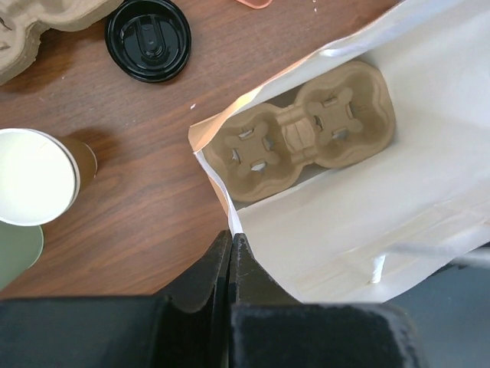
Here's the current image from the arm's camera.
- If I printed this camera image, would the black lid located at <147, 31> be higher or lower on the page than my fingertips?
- The black lid located at <147, 31> is higher in the camera image.
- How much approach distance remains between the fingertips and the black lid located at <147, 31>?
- It's 26.8 centimetres.
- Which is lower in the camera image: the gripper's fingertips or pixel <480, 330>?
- In the camera image, pixel <480, 330> appears lower than the gripper's fingertips.
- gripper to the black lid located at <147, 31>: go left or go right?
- My answer: left.
